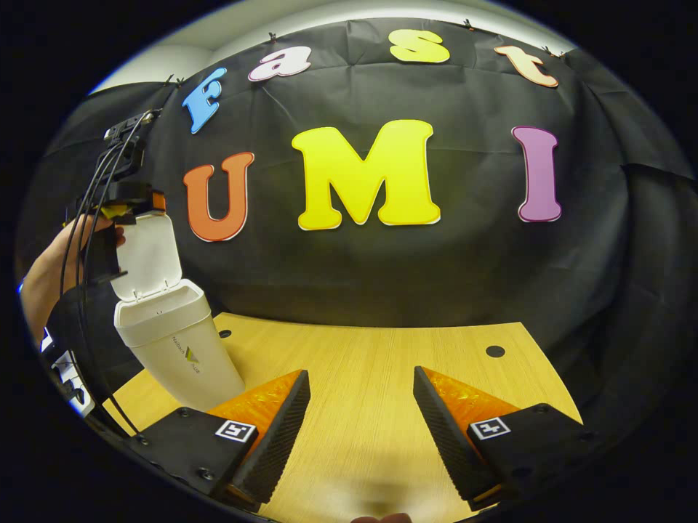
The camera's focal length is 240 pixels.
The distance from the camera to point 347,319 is 733 millimeters.
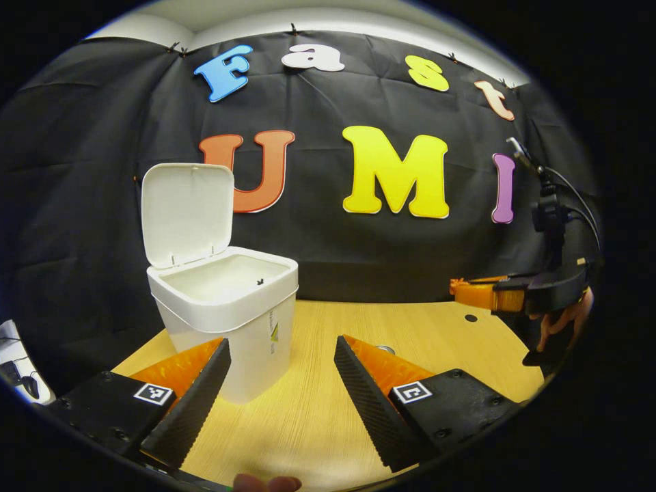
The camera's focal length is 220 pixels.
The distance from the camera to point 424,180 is 611 millimeters.
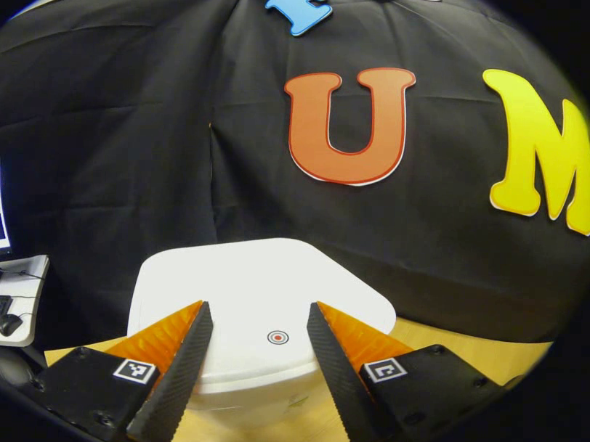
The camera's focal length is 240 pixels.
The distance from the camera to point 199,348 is 108 millimeters.
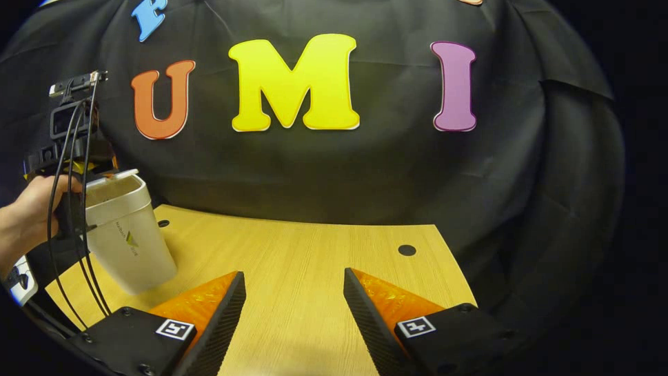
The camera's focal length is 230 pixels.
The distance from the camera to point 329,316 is 417 millimeters.
